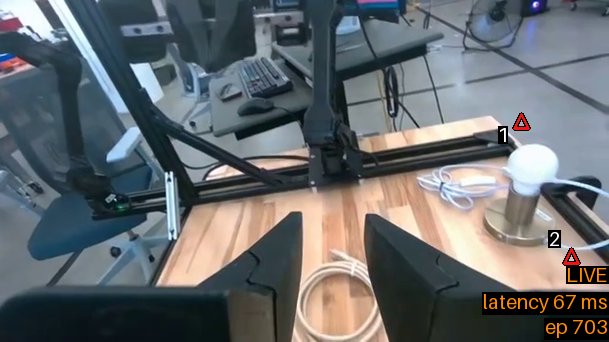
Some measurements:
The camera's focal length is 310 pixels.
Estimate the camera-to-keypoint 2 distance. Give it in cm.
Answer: Approx. 43.7 cm.
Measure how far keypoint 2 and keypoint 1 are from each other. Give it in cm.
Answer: Approx. 220.9 cm.
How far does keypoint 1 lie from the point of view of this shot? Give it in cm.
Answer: Approx. 222.6 cm.
